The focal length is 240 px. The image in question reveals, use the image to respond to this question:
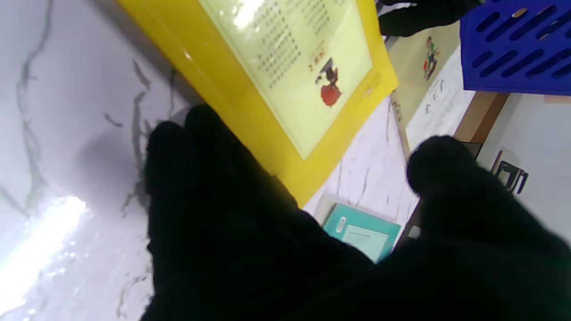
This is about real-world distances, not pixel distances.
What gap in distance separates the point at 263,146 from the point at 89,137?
0.081 m

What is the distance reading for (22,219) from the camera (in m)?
0.086

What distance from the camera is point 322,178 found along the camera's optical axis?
19.3cm

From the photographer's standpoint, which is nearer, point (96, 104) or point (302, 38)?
point (96, 104)

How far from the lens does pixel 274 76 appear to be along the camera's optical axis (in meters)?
0.136

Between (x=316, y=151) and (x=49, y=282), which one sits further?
(x=316, y=151)

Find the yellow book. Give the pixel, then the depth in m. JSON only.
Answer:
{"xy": [286, 66], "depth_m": 0.139}

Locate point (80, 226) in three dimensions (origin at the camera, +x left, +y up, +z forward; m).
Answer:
(0.081, -0.027, 0.099)

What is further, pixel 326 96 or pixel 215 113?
pixel 326 96

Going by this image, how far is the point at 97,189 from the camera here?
0.100m

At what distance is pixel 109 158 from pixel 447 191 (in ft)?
0.413

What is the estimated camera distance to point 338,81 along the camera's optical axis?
174 mm

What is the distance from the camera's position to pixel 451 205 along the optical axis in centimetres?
7.2

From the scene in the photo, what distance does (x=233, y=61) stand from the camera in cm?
11.9

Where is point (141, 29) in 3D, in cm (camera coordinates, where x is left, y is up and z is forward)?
(5.5, 5.3, 9.8)

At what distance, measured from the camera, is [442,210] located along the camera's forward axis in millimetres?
73

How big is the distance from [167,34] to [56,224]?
0.087 m

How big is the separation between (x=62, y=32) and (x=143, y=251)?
0.097 meters
